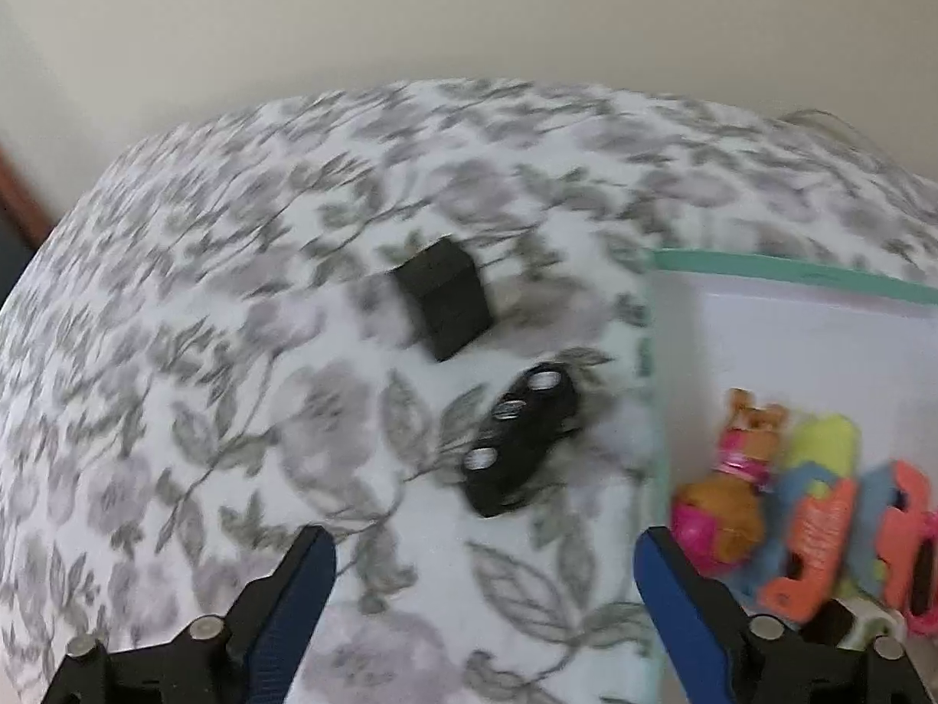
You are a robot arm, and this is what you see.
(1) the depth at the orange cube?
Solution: I don't see the orange cube anywhere in the frame.
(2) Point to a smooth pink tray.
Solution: This image doesn't seem to have a smooth pink tray in it.
